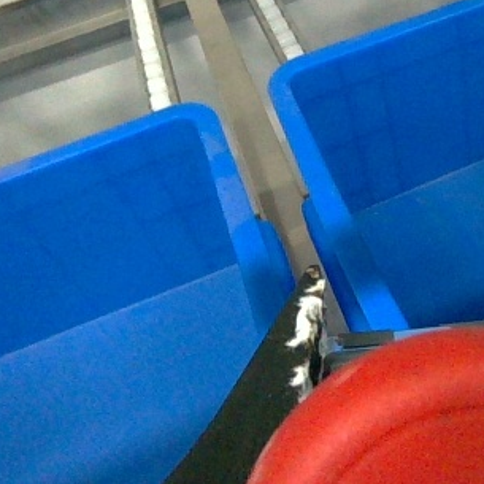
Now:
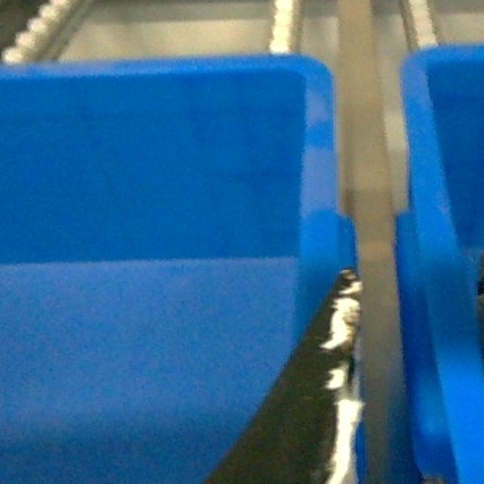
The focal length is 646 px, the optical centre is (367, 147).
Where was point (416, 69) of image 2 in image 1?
[280, 83]
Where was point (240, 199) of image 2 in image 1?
[173, 233]
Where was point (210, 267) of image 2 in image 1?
[167, 297]
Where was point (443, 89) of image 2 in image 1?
[307, 93]
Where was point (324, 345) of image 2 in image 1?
on the gripper
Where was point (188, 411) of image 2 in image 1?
[192, 415]
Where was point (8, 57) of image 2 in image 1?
out of view
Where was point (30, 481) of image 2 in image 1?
out of view
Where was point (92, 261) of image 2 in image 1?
[63, 329]
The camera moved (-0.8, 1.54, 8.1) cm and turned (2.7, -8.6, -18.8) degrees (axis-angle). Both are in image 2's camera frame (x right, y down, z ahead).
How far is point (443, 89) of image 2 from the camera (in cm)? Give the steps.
In image 1: (307, 93)
Lens distortion: small
With the camera's turn undone = (307, 93) rotated by (-2.7, 8.6, 18.8) degrees = (418, 122)
Shift in y = 122 - 89 = 33 px
Pixels from centre = 122 - 147 = -25 px
Depth = (focal length * move down - pixels from centre * move ahead) / shift = (646 * 1.54 - (-25) * 8.1) / 33 = (994.84 - (-202.5)) / 33 = 1197.34 / 33 = 36.3 cm
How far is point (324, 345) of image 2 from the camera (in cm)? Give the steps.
In image 1: it moves with the camera, so can't triangulate
Estimated depth ~ 8.0 cm
